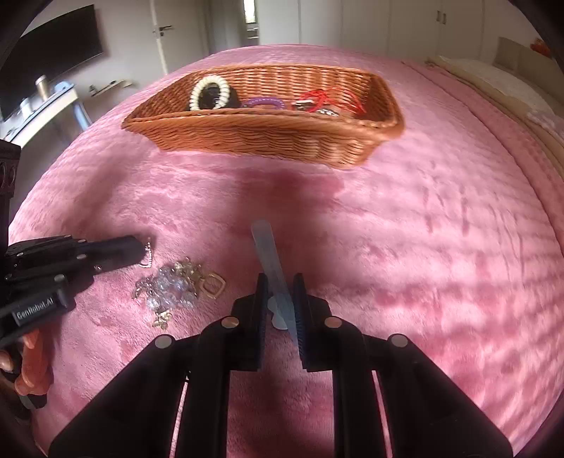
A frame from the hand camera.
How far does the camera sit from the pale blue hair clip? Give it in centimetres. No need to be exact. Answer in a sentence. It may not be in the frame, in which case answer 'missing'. In this image, the depth of the pale blue hair clip is roughly 13 centimeters.
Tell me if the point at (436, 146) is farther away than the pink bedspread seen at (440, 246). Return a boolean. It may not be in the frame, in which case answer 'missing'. true
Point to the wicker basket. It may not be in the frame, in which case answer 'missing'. (267, 137)
